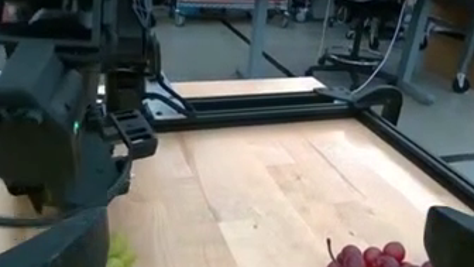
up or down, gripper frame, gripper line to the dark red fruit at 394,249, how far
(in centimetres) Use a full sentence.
The TCP, moving up or down in the tool frame to center on the dark red fruit at 394,249, needs to go 16.3 centimeters down.
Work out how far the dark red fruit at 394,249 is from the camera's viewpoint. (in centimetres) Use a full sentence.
Relative to the camera, the dark red fruit at 394,249 sits at a depth of 38.9 centimeters.
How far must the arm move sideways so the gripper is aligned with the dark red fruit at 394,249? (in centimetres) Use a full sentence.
The lateral offset of the dark red fruit at 394,249 from the gripper fingertips is 13.6 centimeters to the right.
